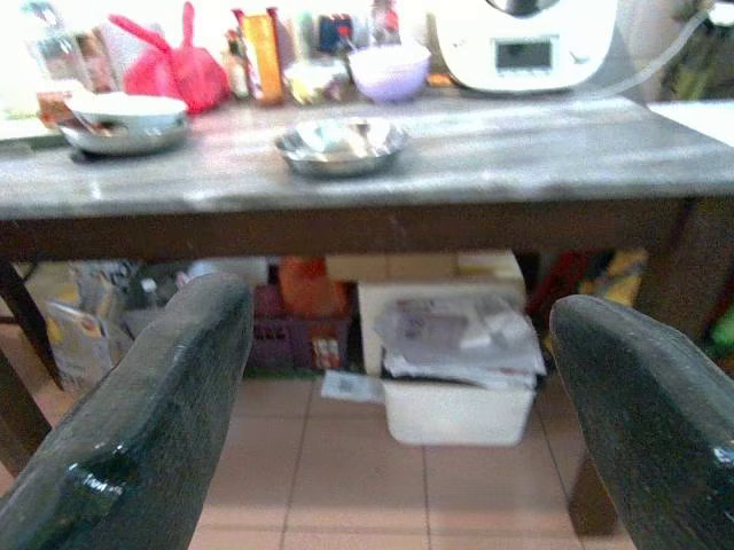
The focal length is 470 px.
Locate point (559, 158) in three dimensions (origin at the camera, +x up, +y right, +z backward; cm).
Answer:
(13.1, 21.1, -52.7)

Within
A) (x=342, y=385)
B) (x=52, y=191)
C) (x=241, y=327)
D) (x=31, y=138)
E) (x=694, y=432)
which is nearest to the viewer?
(x=694, y=432)

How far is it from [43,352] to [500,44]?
4.185ft

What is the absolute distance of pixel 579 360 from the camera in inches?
3.60

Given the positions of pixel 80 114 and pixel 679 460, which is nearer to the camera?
pixel 679 460

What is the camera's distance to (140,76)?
0.808 metres

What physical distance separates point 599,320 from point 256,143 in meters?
0.630

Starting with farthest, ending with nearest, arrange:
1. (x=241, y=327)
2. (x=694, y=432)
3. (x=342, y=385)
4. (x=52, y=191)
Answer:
(x=342, y=385) > (x=52, y=191) > (x=241, y=327) > (x=694, y=432)

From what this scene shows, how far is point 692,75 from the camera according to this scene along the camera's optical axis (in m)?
0.929

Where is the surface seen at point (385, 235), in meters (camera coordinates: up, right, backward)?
(0.043, 0.015, -0.527)

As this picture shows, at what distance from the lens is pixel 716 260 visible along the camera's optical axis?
1.724 feet

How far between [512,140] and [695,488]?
1.932 ft

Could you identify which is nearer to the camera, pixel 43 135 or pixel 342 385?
pixel 43 135

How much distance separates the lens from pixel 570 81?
2.540 ft

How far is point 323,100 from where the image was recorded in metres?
0.839

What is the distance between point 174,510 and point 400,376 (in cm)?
88.1

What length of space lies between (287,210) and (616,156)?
0.373 m

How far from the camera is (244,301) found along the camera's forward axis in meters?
0.095

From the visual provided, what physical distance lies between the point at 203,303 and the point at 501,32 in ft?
2.862

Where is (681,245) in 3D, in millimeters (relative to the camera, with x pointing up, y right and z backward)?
(31, 346, -521)

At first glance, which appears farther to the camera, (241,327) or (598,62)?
(598,62)

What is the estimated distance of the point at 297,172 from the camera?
20.81 inches

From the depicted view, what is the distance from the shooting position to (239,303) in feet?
0.301
